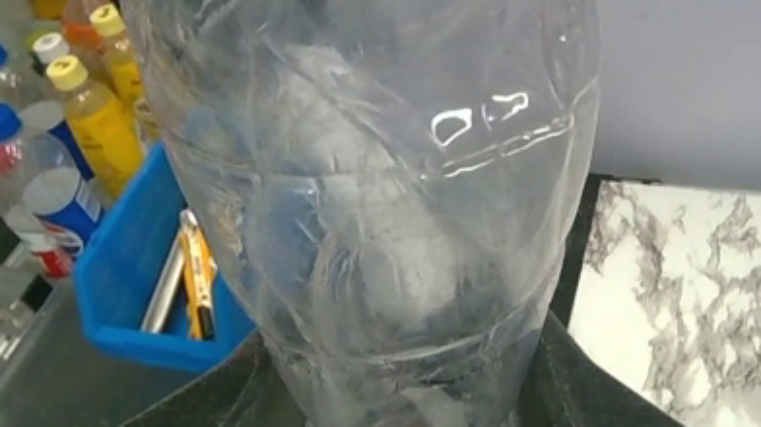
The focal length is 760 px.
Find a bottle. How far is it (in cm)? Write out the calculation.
Position in the image: (98, 117)
Edges: (64, 58), (129, 177)
Span in pixels = √((129 − 64)² + (177 − 58)²) = 136 px
Real span ≈ 12.5 cm
Distance = focal length × real span ÷ span in pixels = 760 × 12.5 ÷ 136 = 69.9 cm
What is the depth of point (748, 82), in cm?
67.8
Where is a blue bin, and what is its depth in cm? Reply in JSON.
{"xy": [121, 262], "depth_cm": 70.6}
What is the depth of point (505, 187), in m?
0.087
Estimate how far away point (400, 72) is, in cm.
7.7
